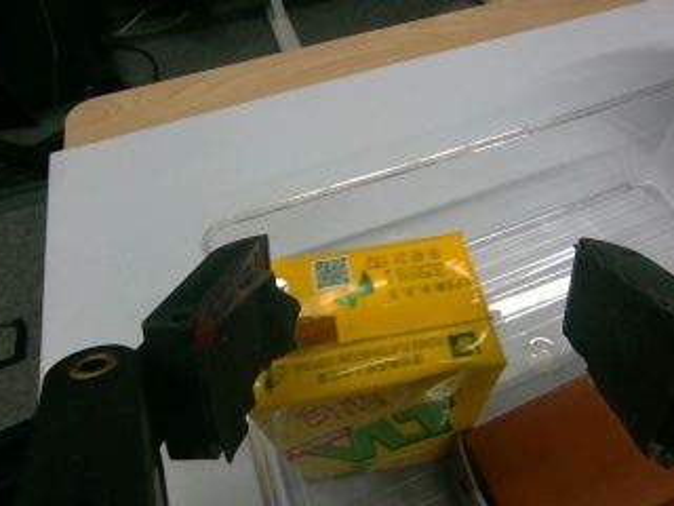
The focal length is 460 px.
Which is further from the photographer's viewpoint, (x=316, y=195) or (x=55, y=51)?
(x=55, y=51)

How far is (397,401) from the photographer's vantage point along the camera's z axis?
0.116 meters

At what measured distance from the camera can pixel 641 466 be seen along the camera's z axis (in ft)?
0.431

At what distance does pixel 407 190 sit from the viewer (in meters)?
0.291

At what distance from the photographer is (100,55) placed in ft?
4.484

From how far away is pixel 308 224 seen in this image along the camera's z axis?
283 mm

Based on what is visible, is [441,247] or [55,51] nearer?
[441,247]

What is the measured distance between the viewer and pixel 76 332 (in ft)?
0.838

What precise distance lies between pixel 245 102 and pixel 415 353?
1.109ft

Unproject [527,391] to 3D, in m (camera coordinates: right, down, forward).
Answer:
(0.090, 0.065, 0.208)

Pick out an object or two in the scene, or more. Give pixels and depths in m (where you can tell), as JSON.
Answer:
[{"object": "flat brown box", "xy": [565, 441], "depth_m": 0.139}, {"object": "clear plastic bin", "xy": [605, 135]}, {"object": "yellow drink carton", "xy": [386, 346], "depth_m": 0.109}]

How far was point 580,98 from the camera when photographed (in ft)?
1.069

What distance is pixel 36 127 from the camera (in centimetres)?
126.2

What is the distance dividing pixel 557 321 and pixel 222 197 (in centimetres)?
21.5

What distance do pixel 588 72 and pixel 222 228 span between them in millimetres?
318

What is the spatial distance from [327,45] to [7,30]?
3.596ft

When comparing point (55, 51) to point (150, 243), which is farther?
point (55, 51)

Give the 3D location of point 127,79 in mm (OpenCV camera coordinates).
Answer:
(-675, -565, 1548)
